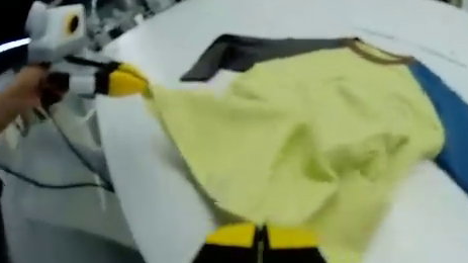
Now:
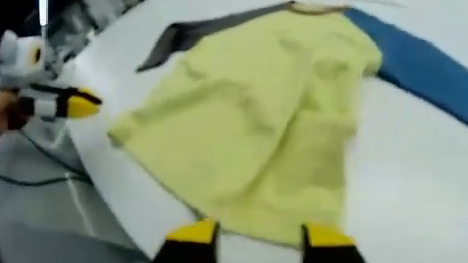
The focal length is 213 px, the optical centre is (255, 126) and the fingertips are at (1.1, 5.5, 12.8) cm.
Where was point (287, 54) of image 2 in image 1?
[345, 105]
